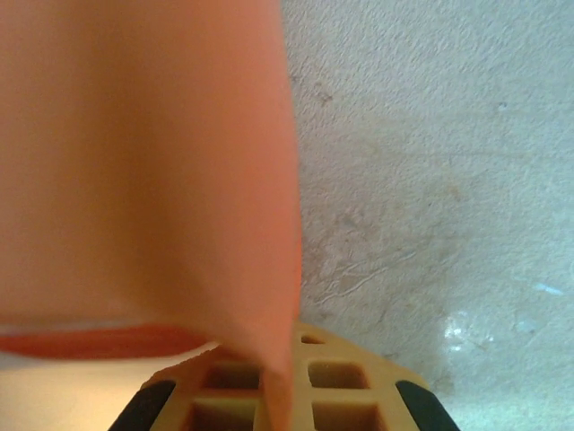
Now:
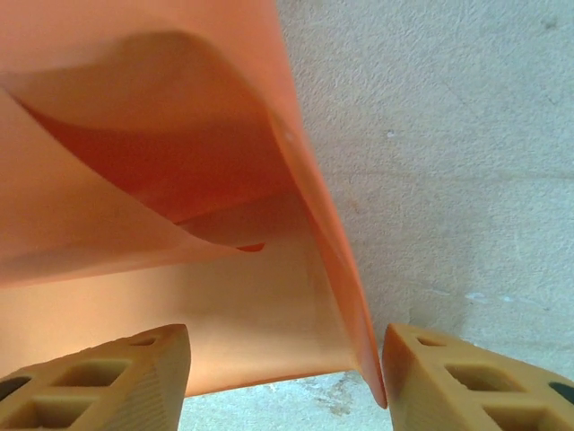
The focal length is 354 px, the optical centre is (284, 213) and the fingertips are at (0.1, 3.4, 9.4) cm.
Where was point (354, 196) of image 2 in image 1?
[455, 180]
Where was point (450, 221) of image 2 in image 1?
[571, 207]
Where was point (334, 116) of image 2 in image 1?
[434, 87]
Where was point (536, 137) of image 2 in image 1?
out of view
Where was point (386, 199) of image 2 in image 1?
[494, 184]
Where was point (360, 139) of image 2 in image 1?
[464, 114]
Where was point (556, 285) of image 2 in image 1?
out of view
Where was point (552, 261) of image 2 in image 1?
out of view
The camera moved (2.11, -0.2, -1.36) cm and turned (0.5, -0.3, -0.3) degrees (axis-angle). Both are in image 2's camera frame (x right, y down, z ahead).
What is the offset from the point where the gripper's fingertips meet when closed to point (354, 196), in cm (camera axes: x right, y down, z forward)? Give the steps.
Same point in image 1: (455, 180)
Lens distortion: small
Corrected for the turn = (455, 180) rotated by (-0.5, 0.3, 0.3) degrees = (457, 184)
Disparity in x = 457 - 354 = 103 px
Pixels from centre = 457 - 284 = 173 px
Depth = (focal length * move right - pixels from centre * move ahead) / disparity = (354 * 2.11 - 173 * (-1.36)) / 103 = (746.94 - (-235.28)) / 103 = 982.22 / 103 = 9.5 cm
Right of the camera = (x - centre x) * depth / focal length = (354 - 284) * 9.5 / 354 = 1.9 cm
Down from the camera = (y - centre y) * depth / focal length = (196 - 213) * 9.5 / 354 = -0.5 cm
From the fingertips = (right, down, depth) - fingertips = (1.9, -0.5, 9.5) - (0.1, 3.4, 9.4) = (1.8, -3.9, 0.1) cm
Is that point where the fingertips would close? no
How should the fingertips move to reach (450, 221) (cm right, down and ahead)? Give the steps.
Same point in image 1: (571, 207)
Lens distortion: small
Corrected for the turn = (571, 207) rotated by (-0.5, 0.3, 0.3) degrees = (574, 212)
Disparity in x = 574 - 450 = 124 px
Pixels from centre = 574 - 284 = 290 px
Depth = (focal length * move right - pixels from centre * move ahead) / disparity = (354 * 2.11 - 290 * (-1.36)) / 124 = (746.94 - (-394.4)) / 124 = 1141.34 / 124 = 9.2 cm
Right of the camera = (x - centre x) * depth / focal length = (450 - 284) * 9.2 / 354 = 4.3 cm
Down from the camera = (y - centre y) * depth / focal length = (221 - 213) * 9.2 / 354 = 0.2 cm
From the fingertips = (right, down, depth) - fingertips = (4.3, 0.2, 9.2) - (0.1, 3.4, 9.4) = (4.2, -3.2, -0.2) cm
Is that point where the fingertips would close? no
